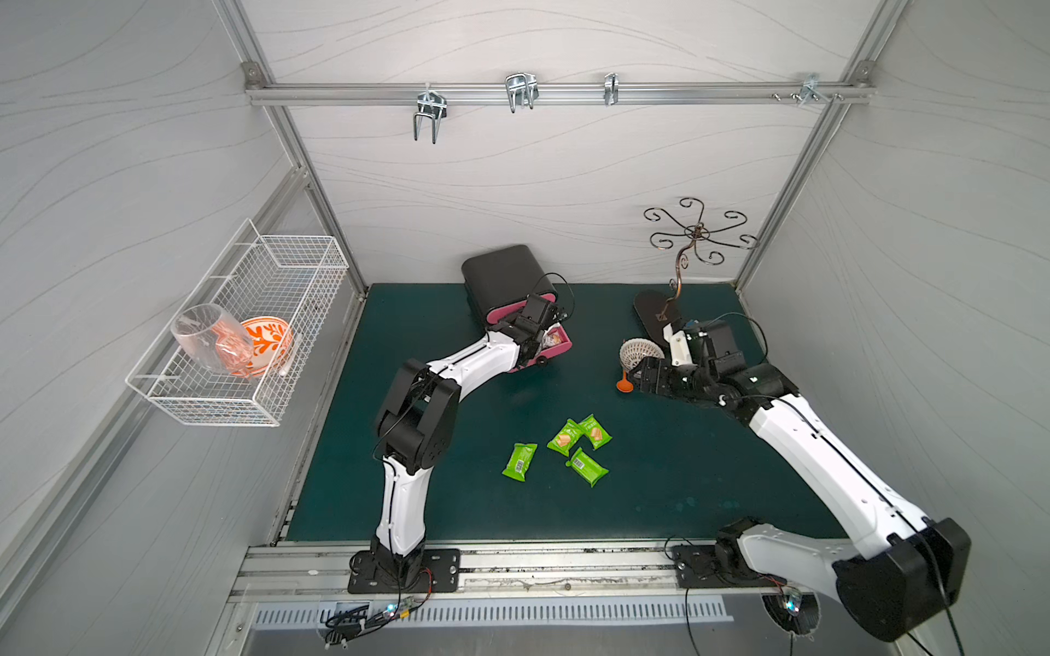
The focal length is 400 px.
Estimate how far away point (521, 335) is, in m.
0.721
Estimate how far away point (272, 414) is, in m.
0.593
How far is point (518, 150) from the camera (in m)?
0.951
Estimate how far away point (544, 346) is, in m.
0.978
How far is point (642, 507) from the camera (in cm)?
82.9
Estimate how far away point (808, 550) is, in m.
0.534
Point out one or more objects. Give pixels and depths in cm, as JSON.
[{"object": "green cookie packet", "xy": [522, 455], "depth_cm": 87.4}, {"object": "orange patterned bowl", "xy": [273, 340], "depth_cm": 68.5}, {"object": "white wire basket", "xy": [260, 309], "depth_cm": 75.8}, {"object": "black metal jewelry stand", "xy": [698, 232], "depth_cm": 90.5}, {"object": "metal rail bar", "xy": [773, 94], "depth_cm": 80.6}]
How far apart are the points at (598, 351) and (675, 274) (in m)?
0.277
